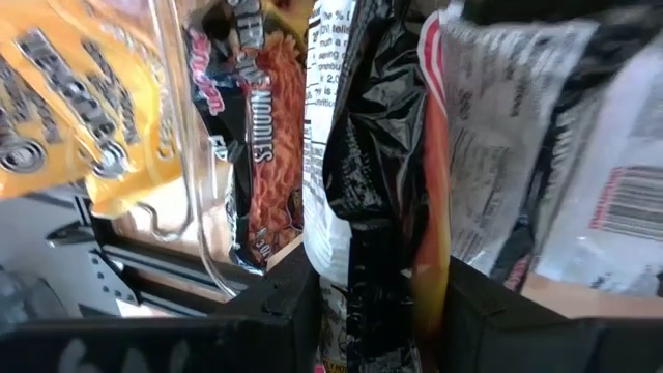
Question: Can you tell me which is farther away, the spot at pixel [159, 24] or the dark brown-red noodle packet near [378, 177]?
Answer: The spot at pixel [159, 24].

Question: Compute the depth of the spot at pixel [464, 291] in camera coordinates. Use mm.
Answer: 67mm.

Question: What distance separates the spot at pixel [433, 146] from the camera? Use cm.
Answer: 6.8cm.

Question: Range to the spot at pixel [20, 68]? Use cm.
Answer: 18.4cm.

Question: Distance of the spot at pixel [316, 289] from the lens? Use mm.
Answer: 78mm.

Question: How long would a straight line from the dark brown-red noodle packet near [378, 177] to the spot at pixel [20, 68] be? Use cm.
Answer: 22.6cm.

